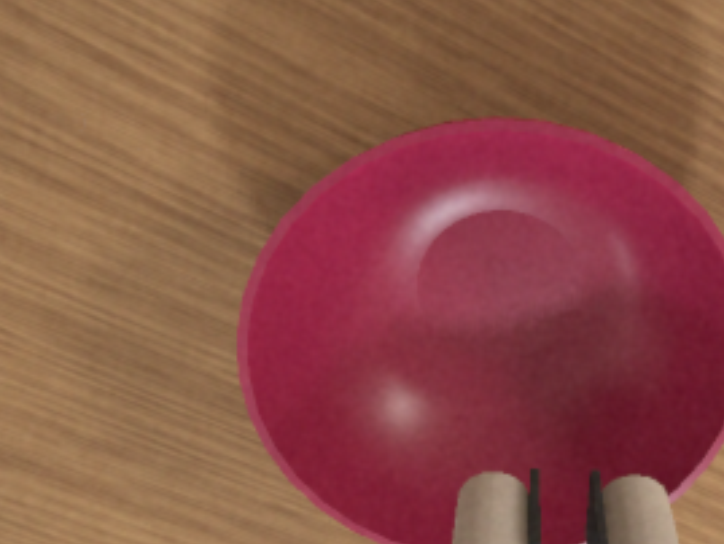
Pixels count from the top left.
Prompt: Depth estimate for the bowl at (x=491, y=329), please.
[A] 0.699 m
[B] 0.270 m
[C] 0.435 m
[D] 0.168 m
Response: [B]

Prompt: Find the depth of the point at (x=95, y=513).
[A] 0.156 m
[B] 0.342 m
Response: [B]

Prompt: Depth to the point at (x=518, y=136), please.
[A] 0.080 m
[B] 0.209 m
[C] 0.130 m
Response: [B]

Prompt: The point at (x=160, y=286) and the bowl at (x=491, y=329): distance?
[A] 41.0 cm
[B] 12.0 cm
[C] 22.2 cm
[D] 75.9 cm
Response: [B]

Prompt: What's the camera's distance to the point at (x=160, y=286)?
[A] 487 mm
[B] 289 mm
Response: [B]

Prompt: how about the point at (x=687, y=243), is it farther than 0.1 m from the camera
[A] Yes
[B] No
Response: [A]

